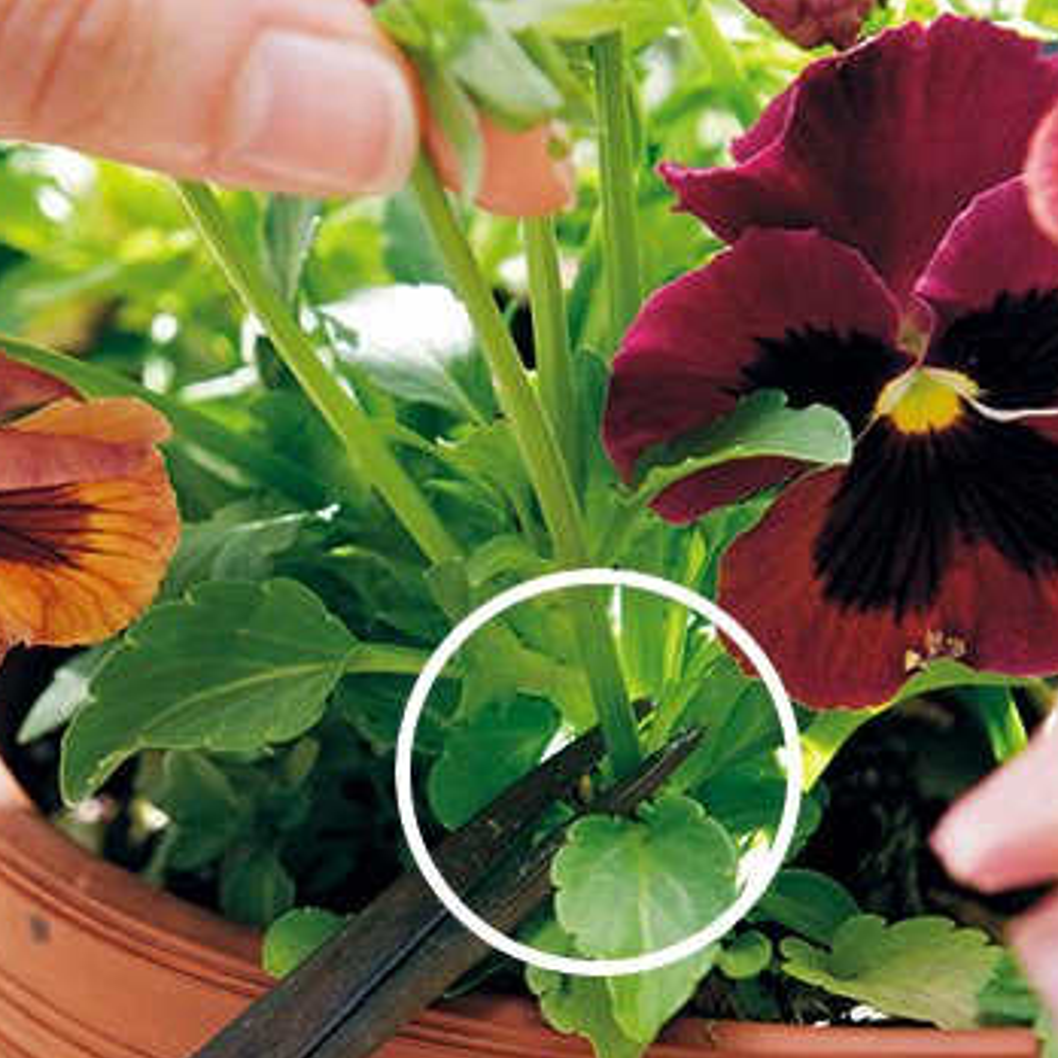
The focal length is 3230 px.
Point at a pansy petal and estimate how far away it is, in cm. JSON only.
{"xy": [974, 548], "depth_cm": 30.0}
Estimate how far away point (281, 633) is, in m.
0.325
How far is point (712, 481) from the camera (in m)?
0.298
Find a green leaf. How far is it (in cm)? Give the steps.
Position in the image: (208, 676)
Endpoints: (62, 746), (338, 621)
Span in the image = sqrt((338 - 62)**2 + (746 - 621)**2) = 303 px
Physical span ~ 3.0 cm
Depth = focal length * physical span / span in the image = 3230 * 3.0 / 303 = 32.0 cm
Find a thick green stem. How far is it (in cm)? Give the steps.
Position in the image: (539, 466)
Endpoints: (424, 156), (636, 764)
Span in the image = sqrt((636 - 424)**2 + (764 - 156)**2) = 644 px
Physical span ~ 6.0 cm
Depth = focal length * physical span / span in the image = 3230 * 6.0 / 644 = 30.1 cm
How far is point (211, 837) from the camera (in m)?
0.356
